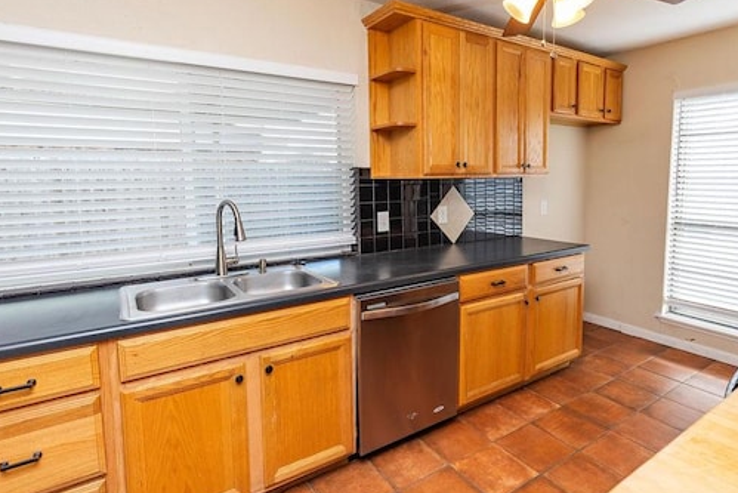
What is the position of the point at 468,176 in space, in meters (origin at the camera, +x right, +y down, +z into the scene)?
(0.62, -0.43, 2.60)

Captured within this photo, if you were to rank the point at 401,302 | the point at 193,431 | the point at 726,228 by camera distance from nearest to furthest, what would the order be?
the point at 193,431 < the point at 401,302 < the point at 726,228

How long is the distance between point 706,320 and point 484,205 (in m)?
1.92

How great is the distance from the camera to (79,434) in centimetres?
153

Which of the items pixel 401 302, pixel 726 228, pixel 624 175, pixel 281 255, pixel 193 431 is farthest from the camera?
pixel 624 175

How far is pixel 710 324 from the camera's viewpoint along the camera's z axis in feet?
10.0

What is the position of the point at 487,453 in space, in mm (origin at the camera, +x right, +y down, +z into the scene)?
(593, 1019, 2144)

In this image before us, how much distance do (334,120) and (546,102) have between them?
1500 millimetres

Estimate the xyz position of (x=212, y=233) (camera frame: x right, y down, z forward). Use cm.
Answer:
(-78, -7, 226)

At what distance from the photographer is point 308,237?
2532 mm

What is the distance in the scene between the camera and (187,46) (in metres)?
2.07

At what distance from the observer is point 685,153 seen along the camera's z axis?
3056mm

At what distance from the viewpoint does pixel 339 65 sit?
2.46 m

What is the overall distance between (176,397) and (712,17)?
11.9ft

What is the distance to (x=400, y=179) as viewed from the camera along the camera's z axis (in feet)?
9.04

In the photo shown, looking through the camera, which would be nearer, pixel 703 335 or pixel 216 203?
pixel 216 203

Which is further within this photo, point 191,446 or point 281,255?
point 281,255

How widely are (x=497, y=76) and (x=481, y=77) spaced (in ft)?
0.47

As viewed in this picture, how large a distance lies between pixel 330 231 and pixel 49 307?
1330 mm

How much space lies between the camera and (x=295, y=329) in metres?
1.85

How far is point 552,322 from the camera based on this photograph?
2.73 meters

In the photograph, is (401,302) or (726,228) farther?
(726,228)

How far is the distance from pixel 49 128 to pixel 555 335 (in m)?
2.89
